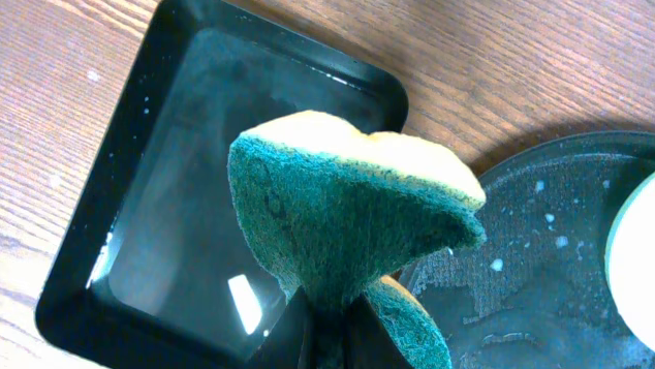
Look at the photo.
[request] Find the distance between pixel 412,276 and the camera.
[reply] 270mm
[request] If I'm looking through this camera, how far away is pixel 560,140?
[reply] 266mm
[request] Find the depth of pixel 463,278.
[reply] 272mm
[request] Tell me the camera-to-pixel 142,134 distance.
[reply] 260mm
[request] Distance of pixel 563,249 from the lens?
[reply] 272mm
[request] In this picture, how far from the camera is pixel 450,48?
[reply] 270mm
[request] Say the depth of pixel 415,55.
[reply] 270mm
